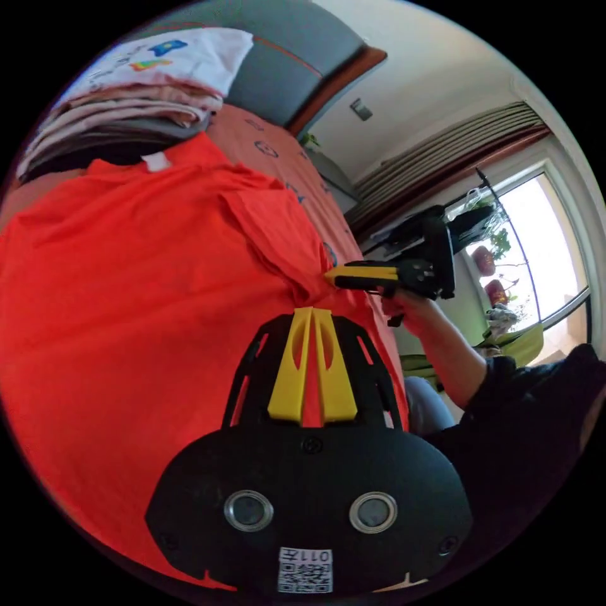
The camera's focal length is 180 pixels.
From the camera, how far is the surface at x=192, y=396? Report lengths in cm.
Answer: 10.0 centimeters
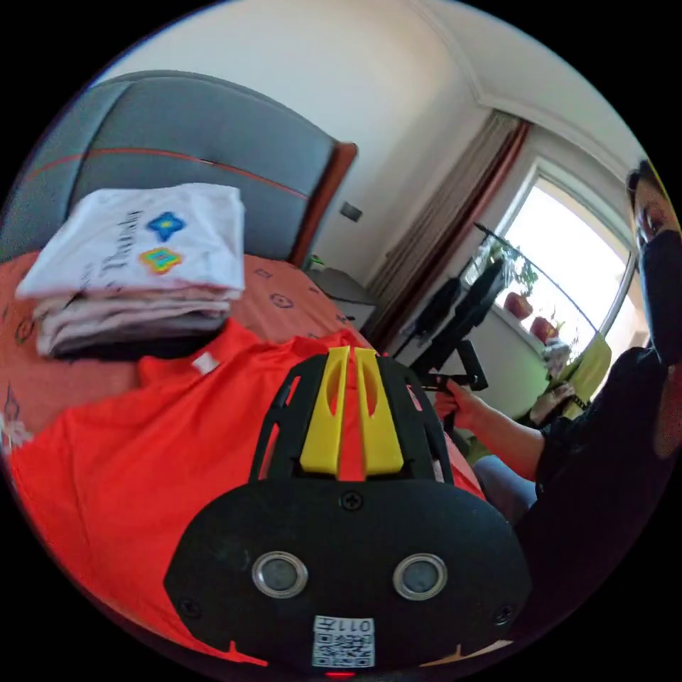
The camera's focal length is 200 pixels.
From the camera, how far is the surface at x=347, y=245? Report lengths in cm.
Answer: 108.5 centimeters
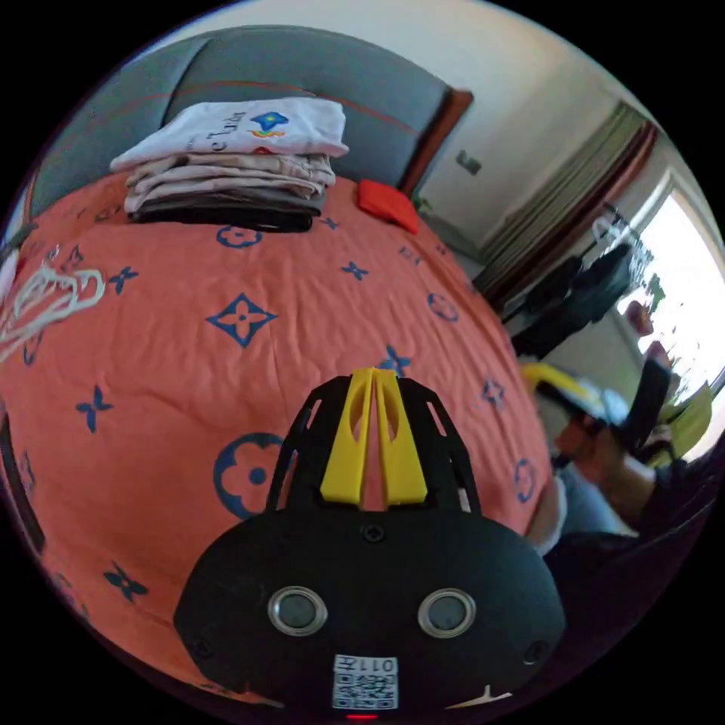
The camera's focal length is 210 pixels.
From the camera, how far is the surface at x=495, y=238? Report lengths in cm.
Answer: 97.6 centimeters
